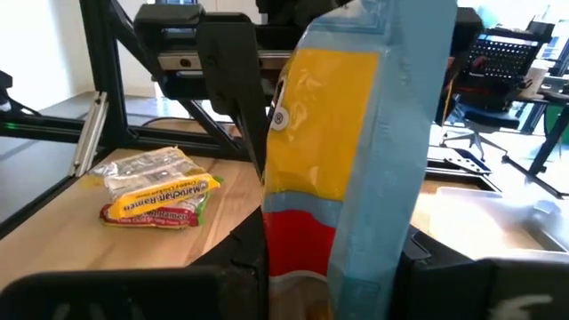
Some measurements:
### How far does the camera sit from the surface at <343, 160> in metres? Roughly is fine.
0.06m

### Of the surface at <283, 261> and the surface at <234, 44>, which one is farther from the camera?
the surface at <234, 44>

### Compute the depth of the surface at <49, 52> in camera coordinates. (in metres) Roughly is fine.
2.57m

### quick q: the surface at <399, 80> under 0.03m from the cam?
no

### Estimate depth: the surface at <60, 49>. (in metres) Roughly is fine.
2.66m

